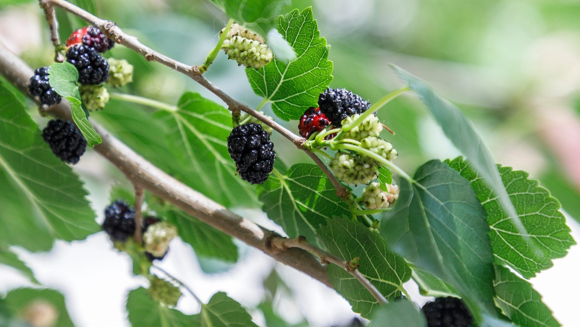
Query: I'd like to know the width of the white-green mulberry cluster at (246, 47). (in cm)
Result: 1.2
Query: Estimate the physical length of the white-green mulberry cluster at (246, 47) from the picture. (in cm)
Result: 2.0
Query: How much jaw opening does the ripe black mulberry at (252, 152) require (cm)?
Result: 1.6
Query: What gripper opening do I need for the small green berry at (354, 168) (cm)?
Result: 1.0
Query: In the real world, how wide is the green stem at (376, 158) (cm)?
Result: 0.2
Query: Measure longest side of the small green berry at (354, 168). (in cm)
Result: 1.7
